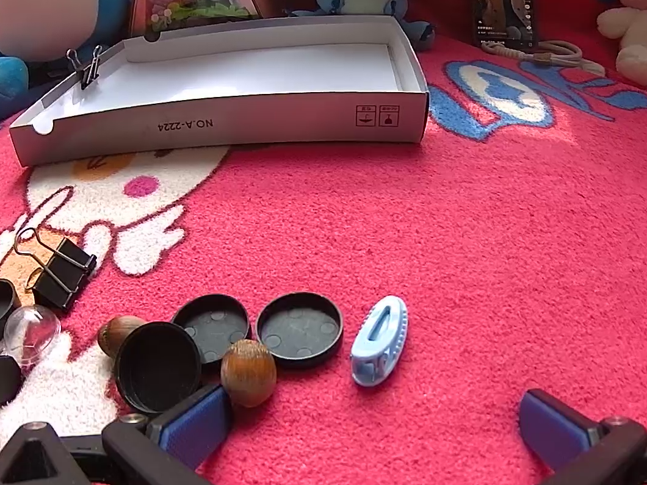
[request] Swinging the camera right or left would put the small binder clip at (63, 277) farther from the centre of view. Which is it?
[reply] Right
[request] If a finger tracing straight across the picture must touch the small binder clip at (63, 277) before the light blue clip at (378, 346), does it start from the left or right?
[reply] Left
